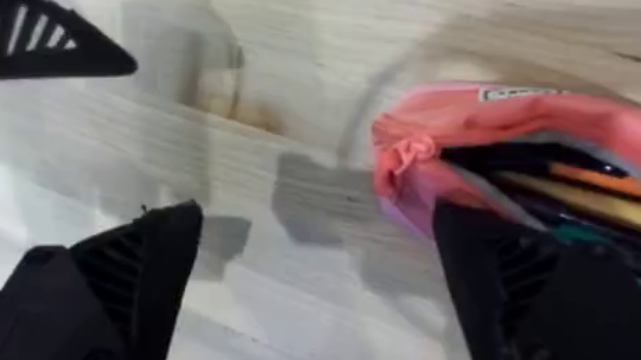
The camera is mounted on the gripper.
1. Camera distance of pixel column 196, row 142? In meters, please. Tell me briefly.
Maybe 0.333 m.
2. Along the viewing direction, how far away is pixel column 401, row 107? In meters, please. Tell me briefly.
Looks like 0.269 m.
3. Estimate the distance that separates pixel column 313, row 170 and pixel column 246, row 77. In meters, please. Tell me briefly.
Close to 0.071 m.
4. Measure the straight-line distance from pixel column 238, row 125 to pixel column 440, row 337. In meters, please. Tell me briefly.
Roughly 0.179 m.
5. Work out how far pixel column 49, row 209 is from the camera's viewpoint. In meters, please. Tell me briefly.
Depth: 0.380 m.
